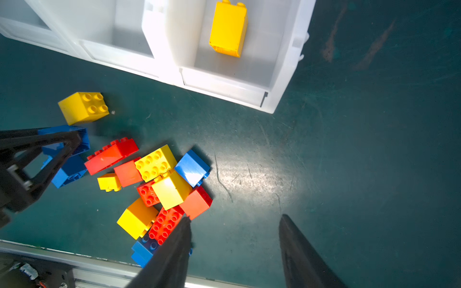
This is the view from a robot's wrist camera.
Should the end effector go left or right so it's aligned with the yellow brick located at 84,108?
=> Hmm, left.
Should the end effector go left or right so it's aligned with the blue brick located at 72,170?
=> Hmm, left.
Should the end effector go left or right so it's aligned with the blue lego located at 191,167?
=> Hmm, left.
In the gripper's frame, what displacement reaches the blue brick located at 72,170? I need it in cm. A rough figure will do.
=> Go 24 centimetres left, 6 centimetres down and 14 centimetres forward.
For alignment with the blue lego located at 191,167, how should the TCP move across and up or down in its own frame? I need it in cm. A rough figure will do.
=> In the end effector's frame, pointing the fingers straight at the blue lego located at 191,167 calls for a shift of 5 centimetres left and 4 centimetres down.
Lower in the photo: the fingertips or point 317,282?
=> In the photo, point 317,282 appears lower than the fingertips.
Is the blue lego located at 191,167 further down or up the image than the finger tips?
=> In the image, the blue lego located at 191,167 appears further up.
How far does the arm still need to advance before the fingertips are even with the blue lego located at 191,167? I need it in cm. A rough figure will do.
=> Around 12 centimetres forward.
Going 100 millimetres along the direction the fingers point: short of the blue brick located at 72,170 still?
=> Yes
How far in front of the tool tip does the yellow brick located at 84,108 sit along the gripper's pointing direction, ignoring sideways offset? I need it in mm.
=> 146 millimetres in the pointing direction.
